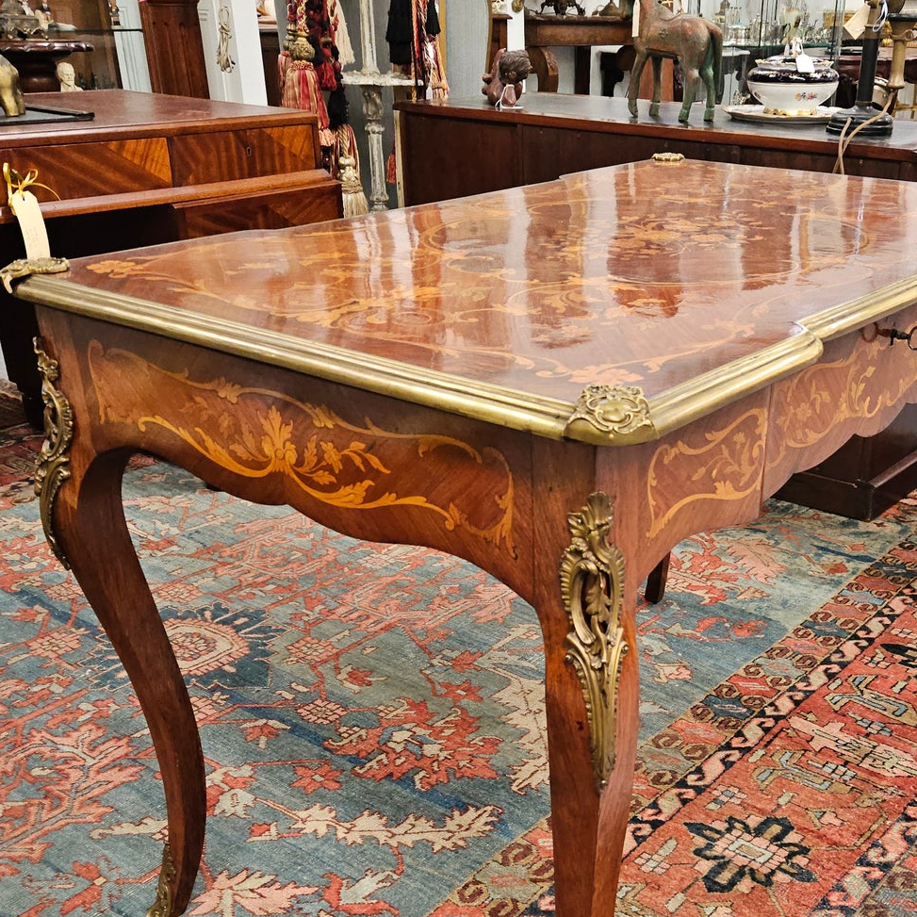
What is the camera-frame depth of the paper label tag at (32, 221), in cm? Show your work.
Edge pixels: (19, 191), (42, 259)
True size parallel to the image plane ~ 9.1 cm
Size in pixels = sqrt((42 - 19)**2 + (259 - 191)**2) = 72 px
Focal length ~ 1110 px
Distance = focal length * true size / size in pixels = 1110 * 9.1 / 72 = 140.3 cm
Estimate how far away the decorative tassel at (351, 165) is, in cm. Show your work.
Edge pixels: (344, 124), (355, 216)
True size parallel to the image plane ~ 27.8 cm
Size in pixels = sqrt((355 - 344)**2 + (216 - 124)**2) = 93 px
Distance = focal length * true size / size in pixels = 1110 * 27.8 / 93 = 331.8 cm
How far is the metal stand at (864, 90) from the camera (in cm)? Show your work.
Edge pixels: (879, 33), (839, 136)
True size parallel to the image plane ~ 31.6 cm
Size in pixels = sqrt((879 - 839)**2 + (136 - 33)**2) = 110 px
Distance = focal length * true size / size in pixels = 1110 * 31.6 / 110 = 318.9 cm
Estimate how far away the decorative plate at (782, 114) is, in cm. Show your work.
Edge pixels: (724, 107), (838, 111)
True size parallel to the image plane ~ 33.9 cm
Size in pixels = sqrt((838 - 724)**2 + (111 - 107)**2) = 114 px
Distance = focal length * true size / size in pixels = 1110 * 33.9 / 114 = 330.1 cm
